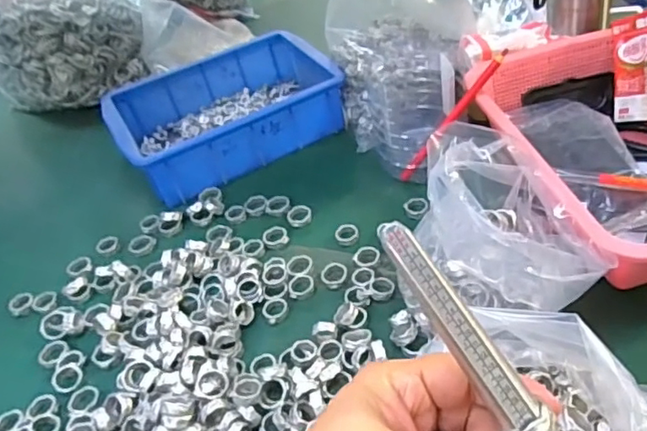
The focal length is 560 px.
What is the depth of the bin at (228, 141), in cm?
67.4
